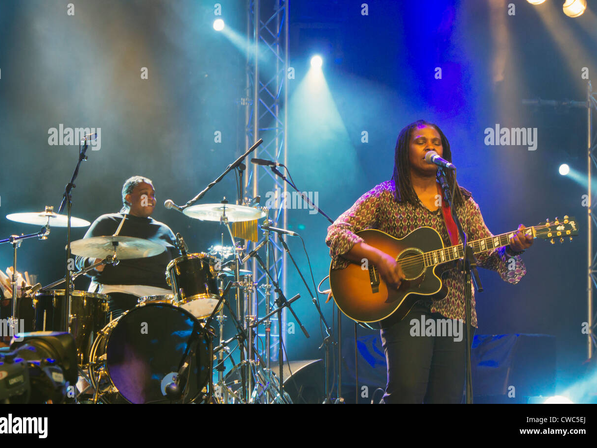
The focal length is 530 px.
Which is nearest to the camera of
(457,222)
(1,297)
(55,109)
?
(457,222)

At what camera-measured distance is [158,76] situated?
26.8 ft

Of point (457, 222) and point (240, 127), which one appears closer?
point (457, 222)

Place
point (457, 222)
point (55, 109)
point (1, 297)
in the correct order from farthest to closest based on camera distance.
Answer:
point (55, 109) > point (1, 297) > point (457, 222)

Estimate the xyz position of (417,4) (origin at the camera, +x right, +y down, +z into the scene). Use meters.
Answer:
(1.96, -3.62, 8.82)

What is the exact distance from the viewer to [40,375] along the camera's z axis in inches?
80.0

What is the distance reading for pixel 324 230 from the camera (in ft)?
28.6

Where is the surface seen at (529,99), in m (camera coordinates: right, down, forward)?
(3.62, -1.95, 8.40)

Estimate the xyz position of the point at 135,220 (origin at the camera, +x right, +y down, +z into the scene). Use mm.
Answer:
(-1862, -36, 6063)

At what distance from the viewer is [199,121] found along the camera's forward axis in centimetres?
832

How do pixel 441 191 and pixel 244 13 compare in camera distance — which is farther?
pixel 244 13

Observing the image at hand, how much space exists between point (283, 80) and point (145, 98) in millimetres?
2204

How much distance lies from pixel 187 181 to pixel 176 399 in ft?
14.8

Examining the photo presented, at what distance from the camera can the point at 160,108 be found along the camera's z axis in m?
8.14

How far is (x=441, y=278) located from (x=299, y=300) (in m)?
5.61

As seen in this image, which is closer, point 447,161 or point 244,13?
point 447,161

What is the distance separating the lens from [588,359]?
7268 mm

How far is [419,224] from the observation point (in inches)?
128

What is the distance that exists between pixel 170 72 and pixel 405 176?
19.6 feet

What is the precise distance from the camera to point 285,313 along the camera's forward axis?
295 inches

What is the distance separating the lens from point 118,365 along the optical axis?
4380 millimetres

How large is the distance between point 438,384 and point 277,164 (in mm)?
2531

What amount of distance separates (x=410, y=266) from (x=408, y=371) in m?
0.65
